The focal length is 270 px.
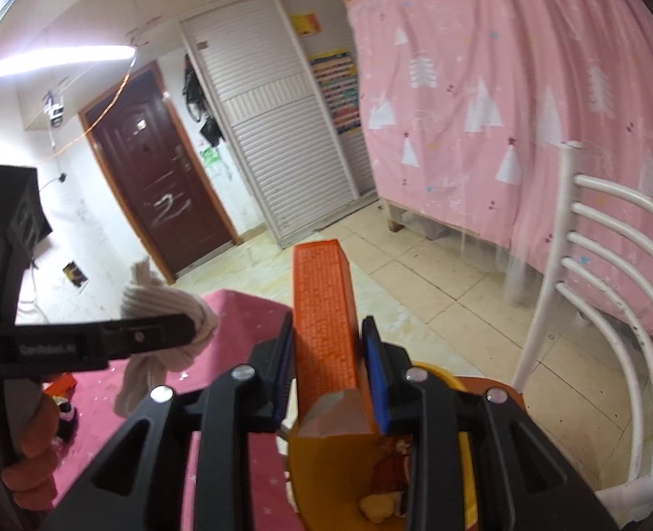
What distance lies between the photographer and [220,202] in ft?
7.687

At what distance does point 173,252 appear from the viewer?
2384mm

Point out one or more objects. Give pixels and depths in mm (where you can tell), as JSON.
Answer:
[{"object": "white slatted chair", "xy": [618, 342]}, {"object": "sock", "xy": [157, 300], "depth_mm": 131}, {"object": "long orange carton", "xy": [324, 330], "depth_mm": 102}, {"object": "yellow bin", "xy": [342, 501]}]

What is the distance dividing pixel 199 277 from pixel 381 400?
254.2cm

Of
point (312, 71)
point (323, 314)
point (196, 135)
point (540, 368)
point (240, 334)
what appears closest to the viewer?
point (323, 314)

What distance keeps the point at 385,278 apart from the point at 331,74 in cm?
160.2

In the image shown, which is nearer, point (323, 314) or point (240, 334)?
point (323, 314)

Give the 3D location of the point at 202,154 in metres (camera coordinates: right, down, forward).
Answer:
(-1.118, -0.986, 2.103)

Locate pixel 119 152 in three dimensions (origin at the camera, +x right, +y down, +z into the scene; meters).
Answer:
(-1.917, -1.030, 1.790)

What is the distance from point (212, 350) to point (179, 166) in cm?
241.1

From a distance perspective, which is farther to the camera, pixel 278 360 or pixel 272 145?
pixel 272 145

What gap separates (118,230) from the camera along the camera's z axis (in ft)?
6.599

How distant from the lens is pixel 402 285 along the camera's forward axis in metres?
1.343

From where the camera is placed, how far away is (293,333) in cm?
10.2

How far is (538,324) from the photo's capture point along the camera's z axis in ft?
0.966

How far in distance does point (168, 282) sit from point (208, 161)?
127.3cm

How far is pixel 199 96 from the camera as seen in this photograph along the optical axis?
146.3 cm

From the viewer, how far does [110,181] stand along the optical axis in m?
1.802
